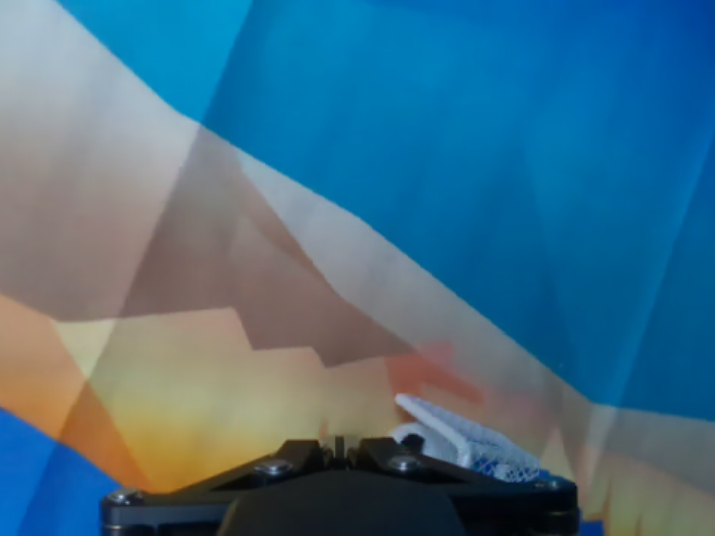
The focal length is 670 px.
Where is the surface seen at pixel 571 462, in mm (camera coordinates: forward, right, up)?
(304, 96, -87)

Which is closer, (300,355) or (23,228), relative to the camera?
(23,228)

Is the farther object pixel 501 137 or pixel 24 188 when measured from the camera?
pixel 501 137

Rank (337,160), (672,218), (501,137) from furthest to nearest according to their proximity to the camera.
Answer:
(672,218) > (501,137) > (337,160)

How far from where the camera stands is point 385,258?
266 mm

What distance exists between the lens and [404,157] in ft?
0.870

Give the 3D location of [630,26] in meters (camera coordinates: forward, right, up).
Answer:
(0.294, 0.119, 0.105)

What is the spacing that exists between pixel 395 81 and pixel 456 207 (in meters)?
0.056

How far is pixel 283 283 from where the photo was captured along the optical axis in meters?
0.253

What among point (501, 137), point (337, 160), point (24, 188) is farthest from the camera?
point (501, 137)

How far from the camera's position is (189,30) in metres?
0.234

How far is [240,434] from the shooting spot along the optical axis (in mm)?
253

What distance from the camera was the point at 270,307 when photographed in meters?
0.252

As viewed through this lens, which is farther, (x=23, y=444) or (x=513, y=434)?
(x=513, y=434)

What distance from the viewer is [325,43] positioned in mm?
250

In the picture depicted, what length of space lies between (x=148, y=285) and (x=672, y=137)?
236 mm

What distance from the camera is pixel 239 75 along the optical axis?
24.1cm

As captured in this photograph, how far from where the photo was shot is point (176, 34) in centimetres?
23.2

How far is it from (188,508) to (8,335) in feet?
0.478

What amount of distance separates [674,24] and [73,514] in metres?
0.316

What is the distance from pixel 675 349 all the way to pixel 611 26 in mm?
150

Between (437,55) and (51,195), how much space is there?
15.2 cm

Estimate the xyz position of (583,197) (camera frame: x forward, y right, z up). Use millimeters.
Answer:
(294, 98, 31)
